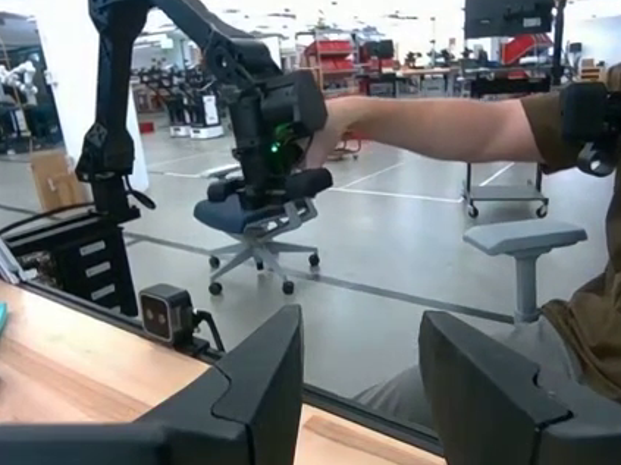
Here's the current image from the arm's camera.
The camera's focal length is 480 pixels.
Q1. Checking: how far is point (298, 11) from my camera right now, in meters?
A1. 4.383 m.

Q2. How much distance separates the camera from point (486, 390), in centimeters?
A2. 7.1 cm.

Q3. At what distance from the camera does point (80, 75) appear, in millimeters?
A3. 3600 mm.

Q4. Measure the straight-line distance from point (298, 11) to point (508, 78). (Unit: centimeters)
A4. 219.4 cm.

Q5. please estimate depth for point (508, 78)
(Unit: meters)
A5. 3.026 m.

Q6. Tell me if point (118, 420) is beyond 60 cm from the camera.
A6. Nope.

